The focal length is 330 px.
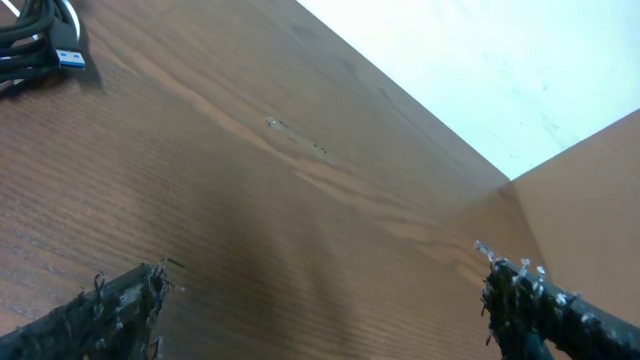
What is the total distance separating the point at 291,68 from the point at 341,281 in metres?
0.257

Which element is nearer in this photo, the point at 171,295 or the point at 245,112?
the point at 171,295

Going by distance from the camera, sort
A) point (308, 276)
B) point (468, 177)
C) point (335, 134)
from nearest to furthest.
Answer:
point (308, 276) < point (335, 134) < point (468, 177)

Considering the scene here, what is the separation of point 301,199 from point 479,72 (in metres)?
0.456

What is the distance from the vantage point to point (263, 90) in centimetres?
33.2

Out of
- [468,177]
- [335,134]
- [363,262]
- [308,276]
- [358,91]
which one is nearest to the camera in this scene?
[308,276]

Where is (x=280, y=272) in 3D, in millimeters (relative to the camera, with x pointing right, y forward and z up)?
(-25, 227, -66)

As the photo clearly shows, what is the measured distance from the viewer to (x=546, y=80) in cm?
55.3

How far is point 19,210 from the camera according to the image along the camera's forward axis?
15.6 centimetres

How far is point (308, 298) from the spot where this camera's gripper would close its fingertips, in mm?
144

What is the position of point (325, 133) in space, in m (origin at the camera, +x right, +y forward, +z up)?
(0.009, 0.358, 0.049)

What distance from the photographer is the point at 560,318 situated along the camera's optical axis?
66mm

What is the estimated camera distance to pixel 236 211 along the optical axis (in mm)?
233

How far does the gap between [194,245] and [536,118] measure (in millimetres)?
653

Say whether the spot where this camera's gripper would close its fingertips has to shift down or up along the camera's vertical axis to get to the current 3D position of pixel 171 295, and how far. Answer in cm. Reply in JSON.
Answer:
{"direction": "down", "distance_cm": 3.0}

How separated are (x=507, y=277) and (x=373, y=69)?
0.521 meters

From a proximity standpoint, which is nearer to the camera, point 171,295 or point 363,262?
point 171,295

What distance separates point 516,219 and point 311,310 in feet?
1.729

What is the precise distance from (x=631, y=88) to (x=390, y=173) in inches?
19.18

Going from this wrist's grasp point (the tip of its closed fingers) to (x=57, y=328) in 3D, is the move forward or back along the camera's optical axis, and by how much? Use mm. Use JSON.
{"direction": "back", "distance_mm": 33}

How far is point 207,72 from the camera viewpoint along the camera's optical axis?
29.4cm

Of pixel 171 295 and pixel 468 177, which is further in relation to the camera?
pixel 468 177

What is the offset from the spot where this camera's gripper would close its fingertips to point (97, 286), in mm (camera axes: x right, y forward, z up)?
(-108, 64, -19)

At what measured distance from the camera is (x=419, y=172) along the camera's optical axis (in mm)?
449

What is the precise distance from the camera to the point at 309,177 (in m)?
0.301

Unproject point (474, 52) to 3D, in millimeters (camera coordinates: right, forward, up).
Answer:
(263, 538, 210)

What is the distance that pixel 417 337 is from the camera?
10.82 inches
